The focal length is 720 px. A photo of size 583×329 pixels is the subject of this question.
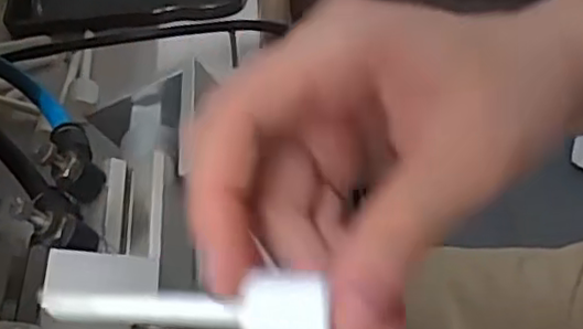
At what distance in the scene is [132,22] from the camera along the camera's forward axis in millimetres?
461

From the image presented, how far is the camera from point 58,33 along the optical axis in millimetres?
463

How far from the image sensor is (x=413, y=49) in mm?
192

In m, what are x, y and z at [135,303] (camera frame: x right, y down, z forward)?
(-0.042, 0.037, 0.191)

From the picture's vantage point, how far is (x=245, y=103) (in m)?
0.178

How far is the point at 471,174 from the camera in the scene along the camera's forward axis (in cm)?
18.7

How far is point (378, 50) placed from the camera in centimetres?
18.9

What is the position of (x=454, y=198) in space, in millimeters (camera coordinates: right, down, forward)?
(39, 7, 187)

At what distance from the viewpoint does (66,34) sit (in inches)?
18.24

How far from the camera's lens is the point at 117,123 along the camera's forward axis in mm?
320

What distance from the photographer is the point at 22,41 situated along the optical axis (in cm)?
46.3

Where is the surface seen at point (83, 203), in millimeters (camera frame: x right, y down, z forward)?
(-77, 14, 258)
